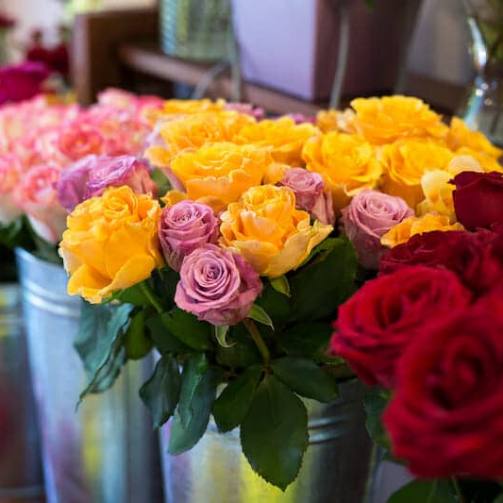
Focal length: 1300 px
The real-world distance between the yellow rose located at (x=110, y=243) and the dark red rose located at (x=476, y=394) is approximately 0.300 m.
Relative to the camera, the point at (x=73, y=377) sits at a depth of 1.214 m.
The galvanized metal bucket located at (x=317, y=472) sits 0.978 m from the camera.
The range from the camera to the dark red rose located at (x=476, y=394) is 0.661 m.
Looking at the point at (x=412, y=159) and the point at (x=420, y=254), the one further back is the point at (x=412, y=159).
